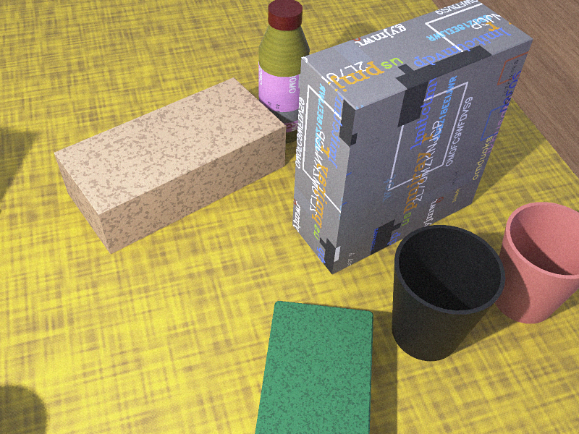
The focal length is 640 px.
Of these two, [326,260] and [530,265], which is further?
[326,260]

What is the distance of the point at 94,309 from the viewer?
0.51 m

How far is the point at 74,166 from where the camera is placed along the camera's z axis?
1.763 feet

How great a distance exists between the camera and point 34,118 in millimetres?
653

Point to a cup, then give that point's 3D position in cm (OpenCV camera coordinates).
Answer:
(444, 283), at (12.1, 5.2, 49.8)

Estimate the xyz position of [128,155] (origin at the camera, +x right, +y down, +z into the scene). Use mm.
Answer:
(-138, -52, 547)

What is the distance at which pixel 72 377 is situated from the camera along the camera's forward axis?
471 mm

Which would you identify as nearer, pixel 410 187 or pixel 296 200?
pixel 410 187

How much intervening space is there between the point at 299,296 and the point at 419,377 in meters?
0.11

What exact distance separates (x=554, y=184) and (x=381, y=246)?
7.70 inches

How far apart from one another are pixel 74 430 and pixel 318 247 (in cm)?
23.4

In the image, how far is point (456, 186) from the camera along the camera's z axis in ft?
1.81

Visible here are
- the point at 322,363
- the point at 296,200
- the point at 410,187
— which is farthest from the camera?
the point at 296,200

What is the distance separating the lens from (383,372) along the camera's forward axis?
482 millimetres

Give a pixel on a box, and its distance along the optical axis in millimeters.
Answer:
(171, 162), 544 millimeters

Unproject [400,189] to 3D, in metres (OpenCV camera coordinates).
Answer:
(0.087, -0.022, 0.502)

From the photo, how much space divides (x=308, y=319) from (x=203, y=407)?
0.10m

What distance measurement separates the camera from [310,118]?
1.507 ft

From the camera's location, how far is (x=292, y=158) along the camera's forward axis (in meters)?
0.63
